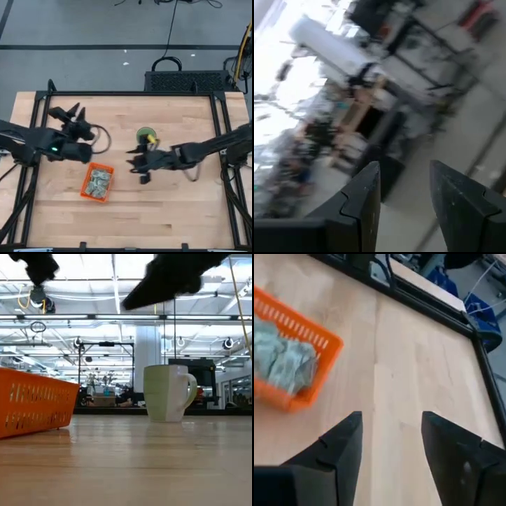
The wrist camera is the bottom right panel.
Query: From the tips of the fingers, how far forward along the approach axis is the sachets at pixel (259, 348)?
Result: ~14.5 cm
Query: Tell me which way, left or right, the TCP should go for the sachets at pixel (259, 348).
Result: left
